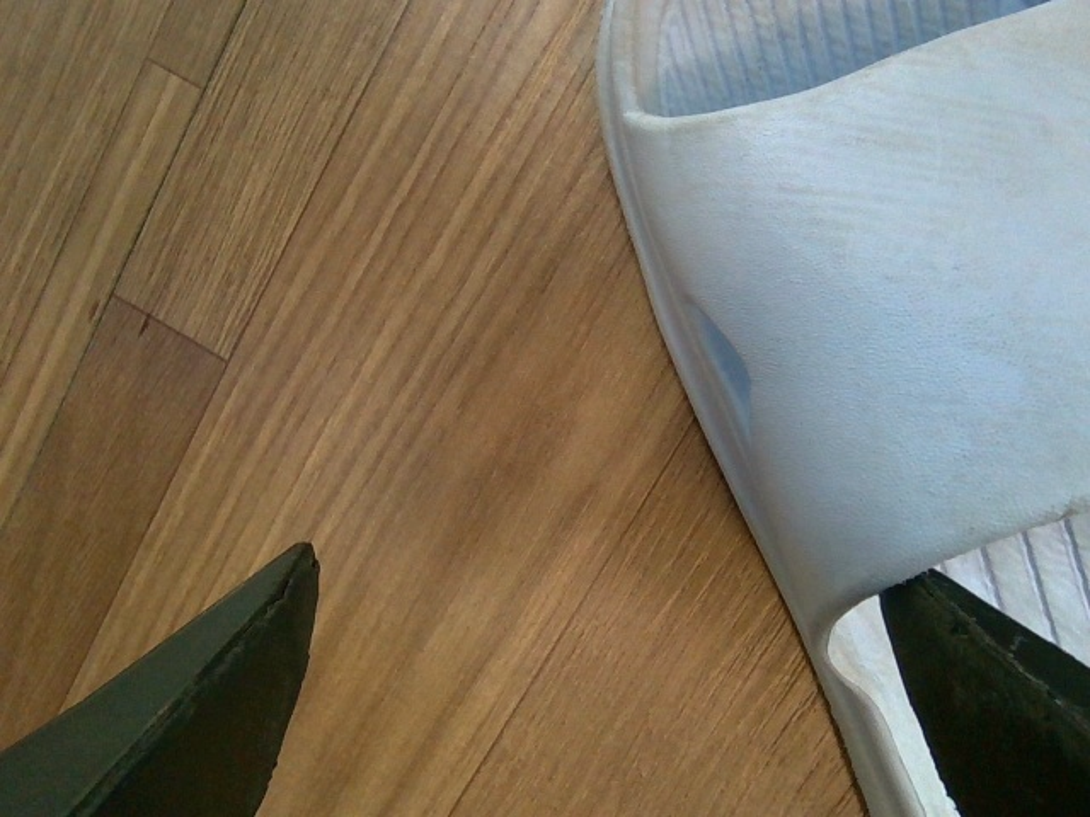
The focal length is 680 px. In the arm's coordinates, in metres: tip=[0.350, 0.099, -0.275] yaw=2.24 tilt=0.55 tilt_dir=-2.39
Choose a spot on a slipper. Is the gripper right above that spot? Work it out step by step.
Slipper: at (854, 177)
Going straight down, the gripper lands at: (590, 519)
Offset right in the image ≈ 0.037 m
Offset up in the image ≈ 0.058 m
Image right, in the arm's axes = (cos(yaw), sin(yaw)) = (cos(2.24), sin(2.24)) = (-0.620, 0.784)
Image up, in the arm's axes = (-sin(yaw), cos(yaw)) = (-0.784, -0.620)
Move = offset right × image right + offset up × image up = 0.037 × (-0.620, 0.784) + 0.058 × (-0.784, -0.620) = (-0.068, -0.007) m
Goal = tip + move = (0.350, 0.099) + (-0.068, -0.007) = (0.282, 0.092) m
Distance to move = √((-0.068)² + (-0.007)²) = 0.068 m
Lined up (within 0.02 m)? 0.068 ≥ 0.02, so no
